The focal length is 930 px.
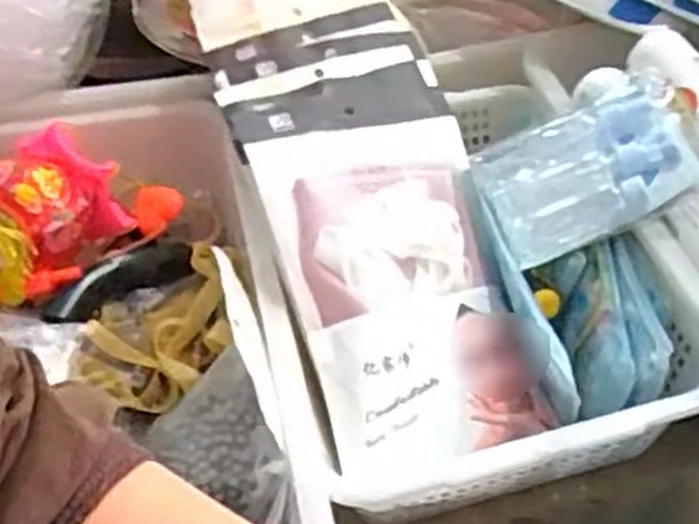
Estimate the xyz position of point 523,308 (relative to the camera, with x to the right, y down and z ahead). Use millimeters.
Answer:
(124, 33, 651)

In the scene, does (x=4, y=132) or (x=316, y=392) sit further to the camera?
(x=4, y=132)

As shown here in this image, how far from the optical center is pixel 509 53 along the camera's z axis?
855 mm

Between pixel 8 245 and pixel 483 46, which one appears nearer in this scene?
pixel 8 245

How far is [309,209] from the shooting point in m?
0.642

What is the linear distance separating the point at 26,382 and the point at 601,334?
0.422 m

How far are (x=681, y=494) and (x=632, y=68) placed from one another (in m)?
0.337

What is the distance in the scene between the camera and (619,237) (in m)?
0.661

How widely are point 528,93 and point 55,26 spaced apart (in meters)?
0.401

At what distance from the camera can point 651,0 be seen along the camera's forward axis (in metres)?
0.808

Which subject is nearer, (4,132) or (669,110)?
(669,110)

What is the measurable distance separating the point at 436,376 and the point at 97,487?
324mm

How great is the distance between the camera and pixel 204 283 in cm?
73.5

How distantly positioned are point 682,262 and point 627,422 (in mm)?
136

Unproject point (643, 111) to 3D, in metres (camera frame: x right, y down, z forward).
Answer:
(0.225, -0.115, 0.691)

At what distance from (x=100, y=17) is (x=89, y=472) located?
0.597 meters

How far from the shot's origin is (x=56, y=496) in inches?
12.69

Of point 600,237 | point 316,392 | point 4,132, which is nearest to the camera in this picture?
point 316,392

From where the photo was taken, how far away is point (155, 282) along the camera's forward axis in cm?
75.1

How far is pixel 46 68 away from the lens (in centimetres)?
74.4

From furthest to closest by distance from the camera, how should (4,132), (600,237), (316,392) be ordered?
1. (4,132)
2. (600,237)
3. (316,392)

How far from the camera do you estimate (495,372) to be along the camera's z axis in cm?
64.3

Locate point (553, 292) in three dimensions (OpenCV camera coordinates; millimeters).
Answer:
(156, 23, 694)
